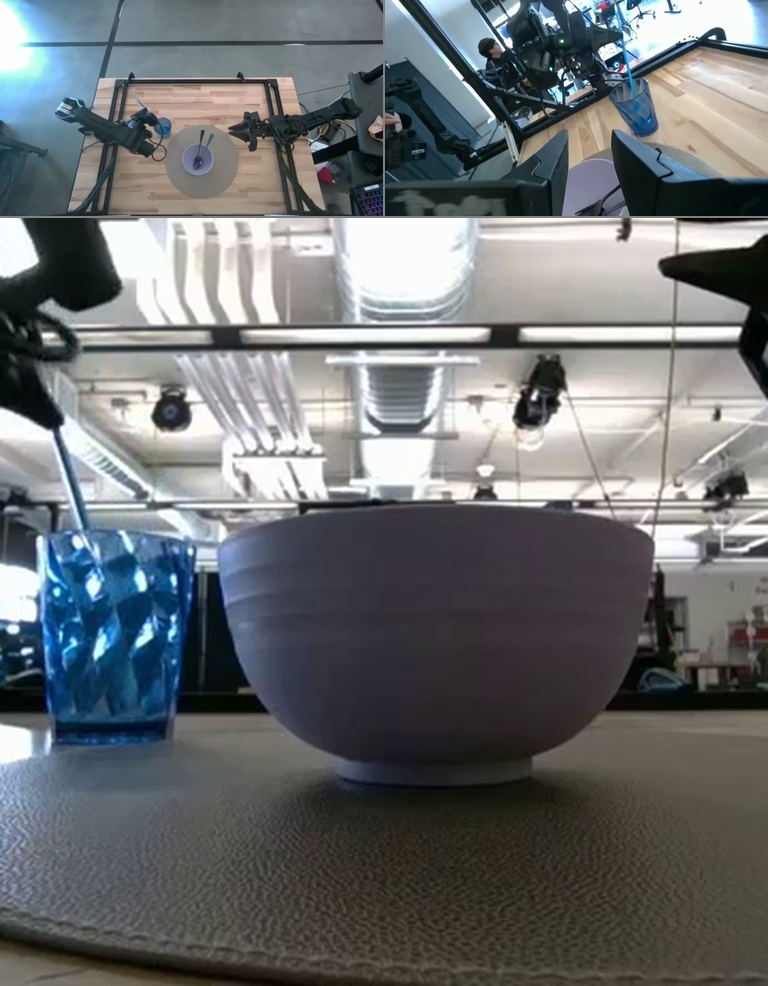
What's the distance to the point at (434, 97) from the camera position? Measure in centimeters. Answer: 326.2 cm
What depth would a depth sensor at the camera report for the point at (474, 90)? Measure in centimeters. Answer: 64.8 cm
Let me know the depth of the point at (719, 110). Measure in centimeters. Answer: 40.1 cm
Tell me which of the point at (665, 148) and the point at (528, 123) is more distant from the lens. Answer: The point at (528, 123)
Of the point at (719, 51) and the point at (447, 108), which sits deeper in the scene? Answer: The point at (447, 108)
